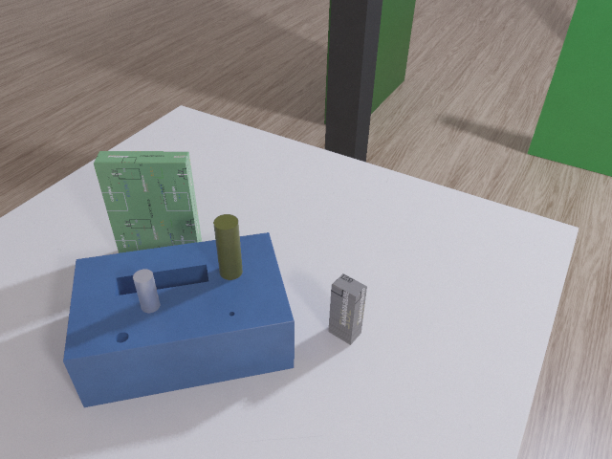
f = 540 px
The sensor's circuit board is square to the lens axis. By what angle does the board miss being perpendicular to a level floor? roughly 40°
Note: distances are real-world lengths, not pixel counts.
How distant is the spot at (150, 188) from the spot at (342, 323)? roughly 22.3 centimetres
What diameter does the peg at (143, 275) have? roughly 1.5 centimetres
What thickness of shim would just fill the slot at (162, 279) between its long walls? roughly 2.2 centimetres
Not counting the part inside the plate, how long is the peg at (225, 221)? roughly 5.7 centimetres
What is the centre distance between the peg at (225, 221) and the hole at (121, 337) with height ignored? roughly 10.7 centimetres
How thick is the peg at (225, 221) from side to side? roughly 2.0 centimetres
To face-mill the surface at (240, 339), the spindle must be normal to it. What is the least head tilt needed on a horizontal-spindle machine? roughly 0°
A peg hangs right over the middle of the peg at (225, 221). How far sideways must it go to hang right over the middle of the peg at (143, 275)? roughly 7.5 centimetres
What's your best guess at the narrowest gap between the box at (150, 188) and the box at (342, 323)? roughly 16.5 centimetres
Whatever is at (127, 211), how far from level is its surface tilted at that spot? roughly 90°
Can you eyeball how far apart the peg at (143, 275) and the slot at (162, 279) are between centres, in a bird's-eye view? roughly 3.1 centimetres
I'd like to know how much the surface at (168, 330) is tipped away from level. roughly 0°
